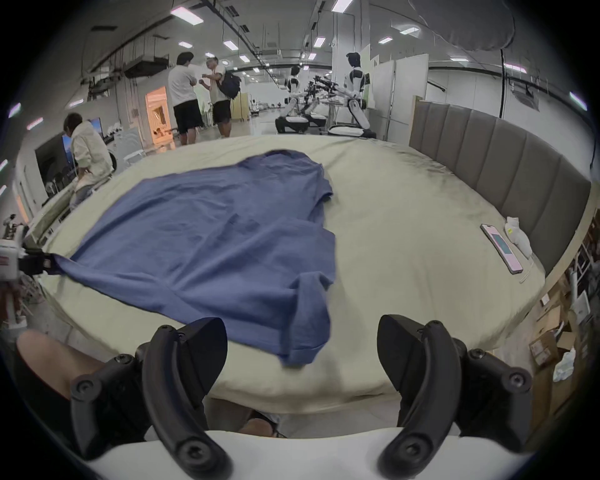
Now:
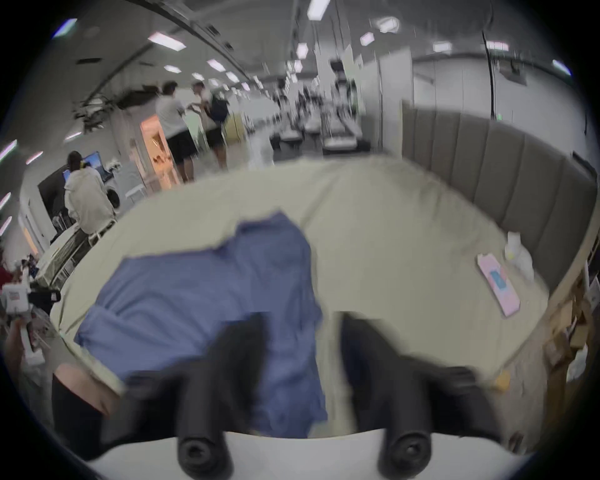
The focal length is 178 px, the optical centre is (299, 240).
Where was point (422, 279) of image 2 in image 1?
[439, 229]
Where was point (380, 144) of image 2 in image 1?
[385, 140]
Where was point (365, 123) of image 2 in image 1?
[373, 117]
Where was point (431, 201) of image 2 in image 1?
[438, 179]
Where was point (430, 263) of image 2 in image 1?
[443, 219]
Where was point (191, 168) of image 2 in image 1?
[194, 138]
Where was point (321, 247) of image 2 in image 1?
[338, 189]
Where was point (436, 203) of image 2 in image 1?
[442, 181]
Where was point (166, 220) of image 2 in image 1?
[168, 170]
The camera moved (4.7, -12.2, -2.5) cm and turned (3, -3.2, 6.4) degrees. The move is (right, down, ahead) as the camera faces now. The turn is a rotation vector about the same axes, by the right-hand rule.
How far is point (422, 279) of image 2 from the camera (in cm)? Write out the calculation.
Same point in image 1: (439, 229)
Lens distortion: too large to triangulate
Estimated depth ≈ 30.4 cm
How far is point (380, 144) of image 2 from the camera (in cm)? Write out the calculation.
Same point in image 1: (385, 140)
Lens distortion: too large to triangulate
Estimated depth ≈ 293.7 cm
